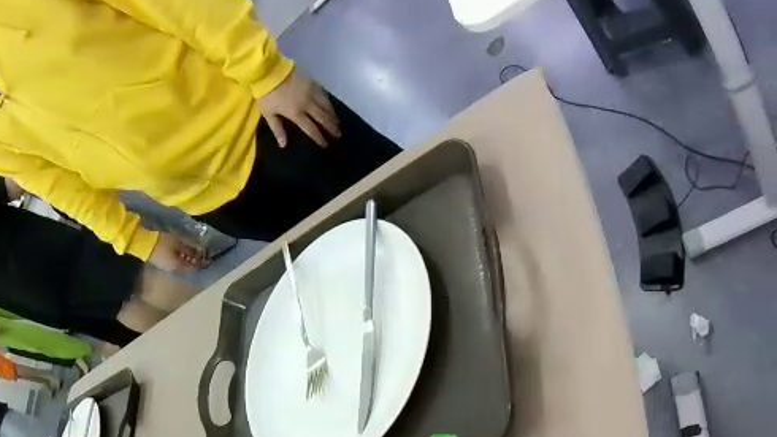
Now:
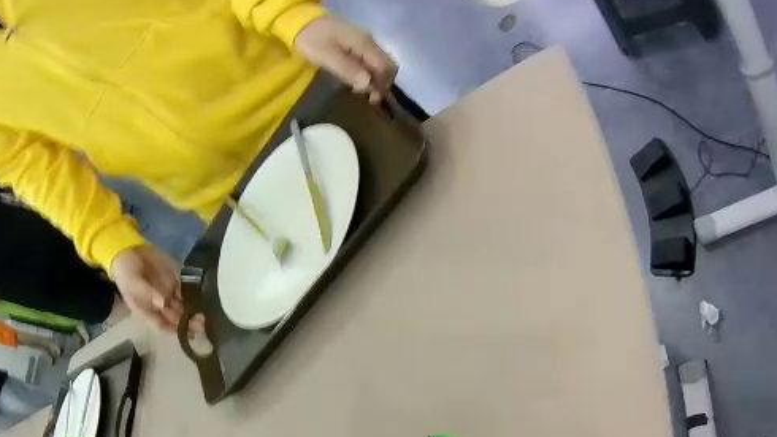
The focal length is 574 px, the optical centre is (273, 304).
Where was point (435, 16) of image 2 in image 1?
[424, 43]
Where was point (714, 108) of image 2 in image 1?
[699, 123]
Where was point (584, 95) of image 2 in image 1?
[560, 117]
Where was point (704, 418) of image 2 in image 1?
[698, 429]
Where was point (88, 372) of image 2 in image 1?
[87, 401]
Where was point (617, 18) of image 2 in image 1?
[603, 38]
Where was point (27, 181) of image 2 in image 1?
moved
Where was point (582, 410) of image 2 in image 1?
[563, 420]
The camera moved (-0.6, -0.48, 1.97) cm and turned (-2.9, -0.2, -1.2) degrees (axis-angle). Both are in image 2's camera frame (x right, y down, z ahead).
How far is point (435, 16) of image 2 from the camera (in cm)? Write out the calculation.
In image 1: (424, 43)
Lens distortion: too large to triangulate
Estimated depth: about 187.0 cm
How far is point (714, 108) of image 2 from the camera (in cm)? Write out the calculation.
In image 1: (699, 123)
Lens distortion: too large to triangulate
Estimated depth: about 100.1 cm
